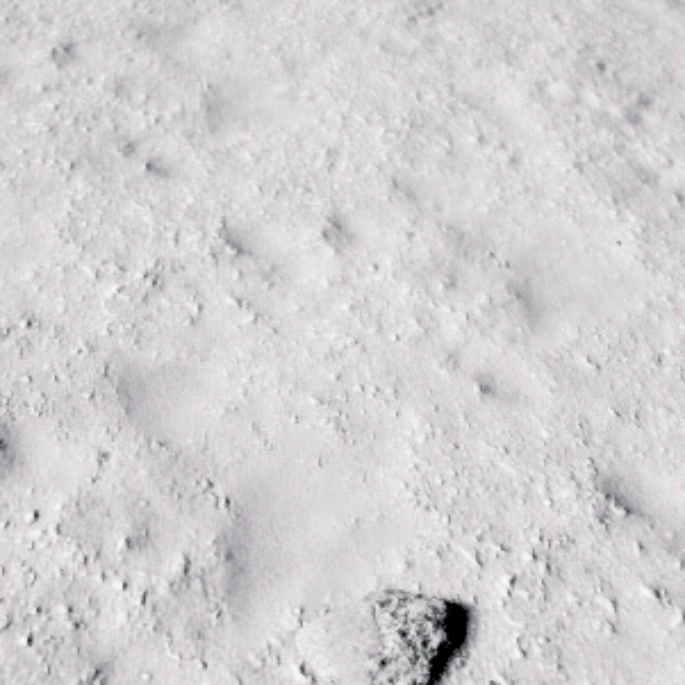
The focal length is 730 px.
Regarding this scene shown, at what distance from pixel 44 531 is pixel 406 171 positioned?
19.2 feet

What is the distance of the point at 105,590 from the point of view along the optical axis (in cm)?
463

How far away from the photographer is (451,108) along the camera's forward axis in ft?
32.7

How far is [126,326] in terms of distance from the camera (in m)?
6.37

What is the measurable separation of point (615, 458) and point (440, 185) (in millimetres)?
3765

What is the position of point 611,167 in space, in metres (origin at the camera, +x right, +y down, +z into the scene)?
(3.05, -1.92, 9.63)

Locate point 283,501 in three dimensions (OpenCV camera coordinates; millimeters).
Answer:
(-473, 1248, 5468)

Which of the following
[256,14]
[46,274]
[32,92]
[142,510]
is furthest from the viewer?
[256,14]

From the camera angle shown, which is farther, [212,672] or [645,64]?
[645,64]

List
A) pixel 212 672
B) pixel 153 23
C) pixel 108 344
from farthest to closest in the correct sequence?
pixel 153 23 > pixel 108 344 > pixel 212 672

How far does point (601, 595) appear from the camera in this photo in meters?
5.50

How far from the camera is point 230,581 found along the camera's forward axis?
16.1 ft

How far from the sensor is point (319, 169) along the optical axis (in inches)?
339

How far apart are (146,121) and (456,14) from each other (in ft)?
17.4

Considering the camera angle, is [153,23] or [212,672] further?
[153,23]

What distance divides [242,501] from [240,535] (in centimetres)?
30

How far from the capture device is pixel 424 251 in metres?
7.96

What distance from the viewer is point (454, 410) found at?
650cm

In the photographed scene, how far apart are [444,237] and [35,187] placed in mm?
4246

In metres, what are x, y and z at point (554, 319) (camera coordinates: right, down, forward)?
(1.99, -0.13, 7.60)

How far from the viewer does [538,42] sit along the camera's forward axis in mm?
11511

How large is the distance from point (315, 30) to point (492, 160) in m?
3.25

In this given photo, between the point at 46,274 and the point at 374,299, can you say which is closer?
the point at 46,274
